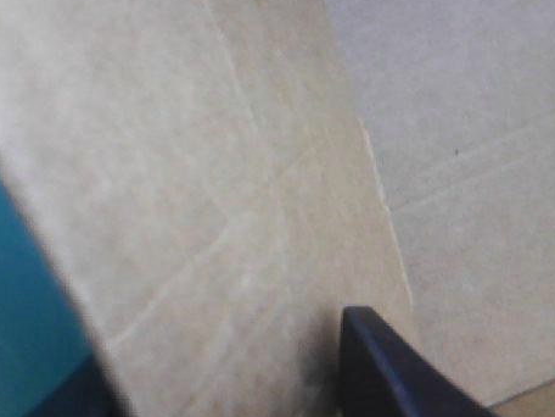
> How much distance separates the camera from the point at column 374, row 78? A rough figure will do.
The depth is 7 inches.
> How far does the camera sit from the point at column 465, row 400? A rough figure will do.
3 inches, roughly.
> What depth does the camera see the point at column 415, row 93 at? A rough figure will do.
Somewhere near 7 inches.
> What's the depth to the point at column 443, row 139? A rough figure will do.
Looks like 7 inches.
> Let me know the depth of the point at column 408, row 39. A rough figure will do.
It's 7 inches away.
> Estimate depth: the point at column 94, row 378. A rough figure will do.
4 inches or so.
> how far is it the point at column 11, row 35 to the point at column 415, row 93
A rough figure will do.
Somewhere around 6 inches.
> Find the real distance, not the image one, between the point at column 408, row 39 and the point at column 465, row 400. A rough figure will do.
They're about 5 inches apart.
